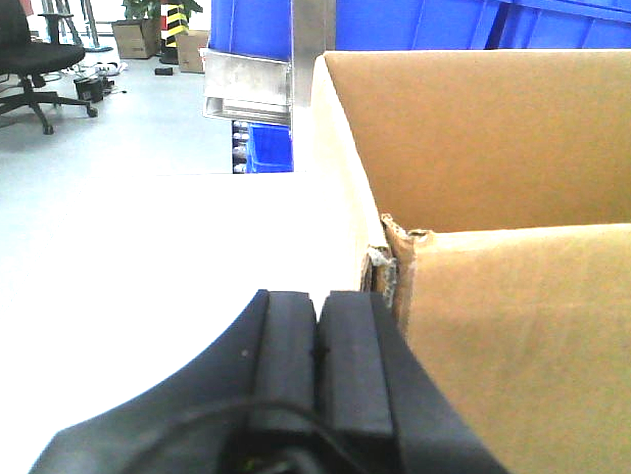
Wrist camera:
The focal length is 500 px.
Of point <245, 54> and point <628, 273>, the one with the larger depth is point <245, 54>.
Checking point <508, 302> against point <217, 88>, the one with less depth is point <508, 302>.
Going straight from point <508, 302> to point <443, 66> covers 28 cm.
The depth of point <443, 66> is 39 cm.
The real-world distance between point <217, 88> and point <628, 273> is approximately 72 cm.
